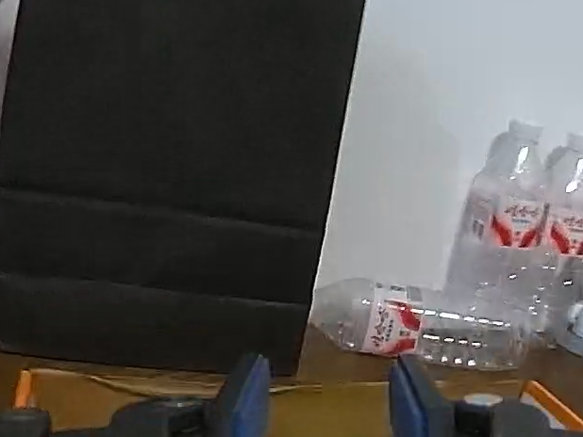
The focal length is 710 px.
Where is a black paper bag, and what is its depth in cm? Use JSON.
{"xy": [176, 95], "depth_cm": 50.7}
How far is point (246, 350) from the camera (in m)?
0.563
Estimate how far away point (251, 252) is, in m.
0.545
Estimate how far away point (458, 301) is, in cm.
65.2
